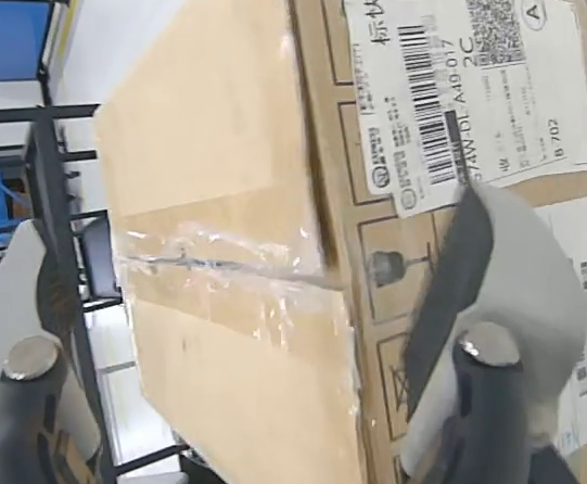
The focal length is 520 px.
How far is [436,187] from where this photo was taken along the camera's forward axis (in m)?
0.196

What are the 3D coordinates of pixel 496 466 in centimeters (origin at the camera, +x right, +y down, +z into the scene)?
(2.6, 2.9, 7.1)

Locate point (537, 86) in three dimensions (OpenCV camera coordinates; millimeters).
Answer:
(105, -65, 224)

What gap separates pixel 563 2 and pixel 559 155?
2.86 inches

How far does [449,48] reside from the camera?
19.7cm

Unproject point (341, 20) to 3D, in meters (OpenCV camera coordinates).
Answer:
(0.015, -0.072, 0.171)

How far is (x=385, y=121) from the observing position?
0.183 metres

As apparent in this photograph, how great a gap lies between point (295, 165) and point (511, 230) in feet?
0.304

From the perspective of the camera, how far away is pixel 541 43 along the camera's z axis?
227 millimetres

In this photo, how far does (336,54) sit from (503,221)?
95 millimetres

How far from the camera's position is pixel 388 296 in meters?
0.186

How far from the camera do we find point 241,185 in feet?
0.668

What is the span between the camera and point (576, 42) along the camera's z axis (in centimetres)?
23.8

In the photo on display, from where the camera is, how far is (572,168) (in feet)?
0.772

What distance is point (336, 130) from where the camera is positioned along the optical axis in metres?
0.172

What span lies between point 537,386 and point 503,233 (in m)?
0.026
